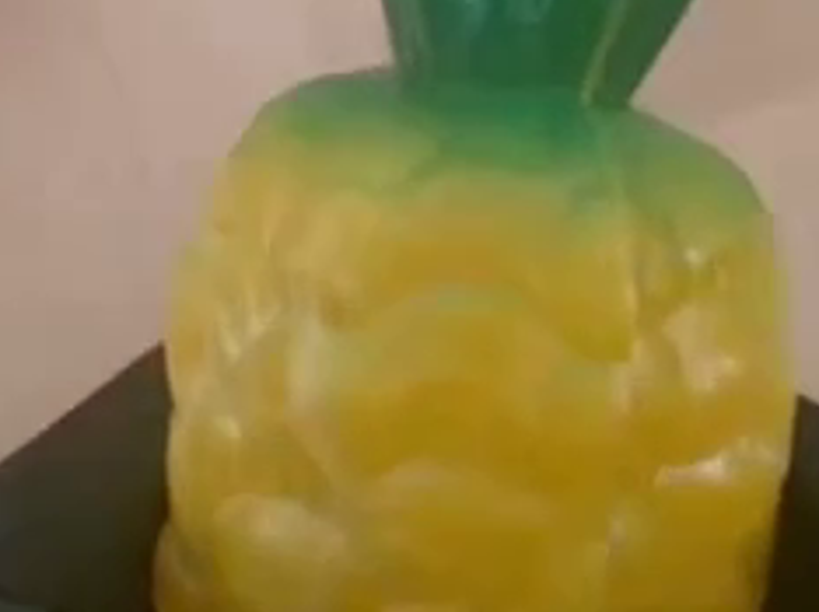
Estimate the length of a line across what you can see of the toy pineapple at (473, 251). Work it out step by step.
Real span ≈ 3.9 cm
Edges: (192, 238), (776, 267)
Apparent span = √((776 − 192)² + (267 − 238)²) = 585 px
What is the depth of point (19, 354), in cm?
20.7
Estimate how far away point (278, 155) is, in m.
0.079
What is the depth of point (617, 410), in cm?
6.8
